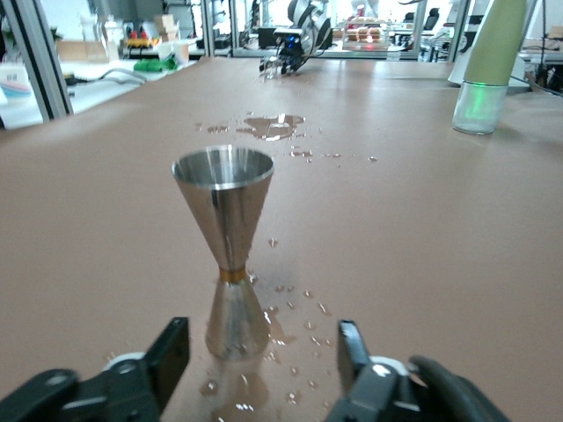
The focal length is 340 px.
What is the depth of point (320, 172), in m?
0.450
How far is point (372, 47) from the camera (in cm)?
228.4
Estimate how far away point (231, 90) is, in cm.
93.8
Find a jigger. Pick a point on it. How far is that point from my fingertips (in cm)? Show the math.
Where the fingertips would meet: at (262, 343), depth ≈ 16.4 cm
Jigger: at (227, 251), depth ≈ 17.3 cm
Forward = object depth - fingertip depth = 17.3 - 16.4 = 0.9 cm
Right of the fingertips ≈ -1.8 cm
Down from the fingertips ≈ -4.4 cm
Straight-line distance = √(forward² + right² + down²) = √(0.9² + (-1.8)² + (-4.4)²) = 4.8 cm
